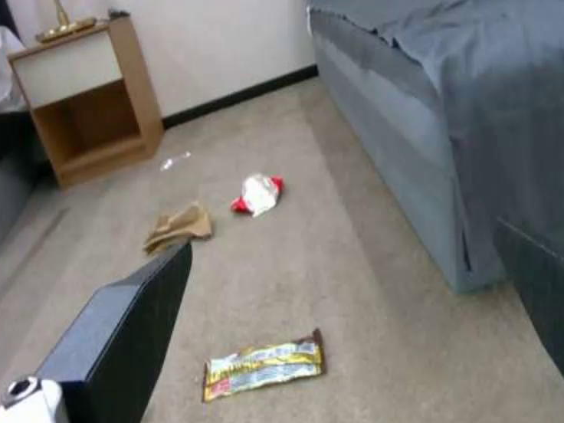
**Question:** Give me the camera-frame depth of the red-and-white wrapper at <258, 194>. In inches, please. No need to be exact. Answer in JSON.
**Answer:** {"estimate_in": 41}

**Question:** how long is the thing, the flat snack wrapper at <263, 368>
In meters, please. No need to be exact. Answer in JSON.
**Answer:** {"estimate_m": 0.20}

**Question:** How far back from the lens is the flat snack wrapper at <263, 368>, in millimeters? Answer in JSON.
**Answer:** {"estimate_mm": 607}

